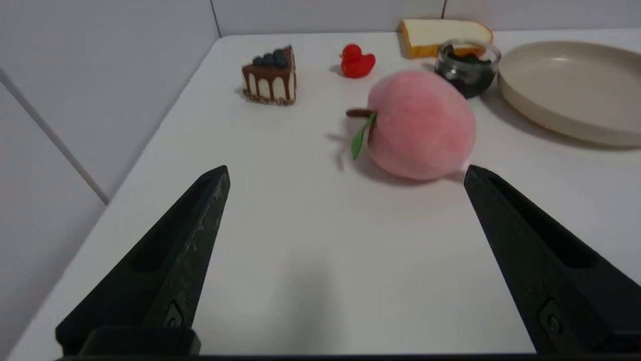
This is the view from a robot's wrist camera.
Between the spot at (90, 256) and the pink plush peach @ (418, 126), how far is it?

around 318 millimetres

Point to a cake slice, then give the depth in millimeters.

(269, 74), 409 millimetres

i need the depth for the spot at (362, 105)

around 426 millimetres

I need the actual distance from the brown plate @ (550, 118) to the spot at (401, 35), not the on-screen one.

around 306 millimetres

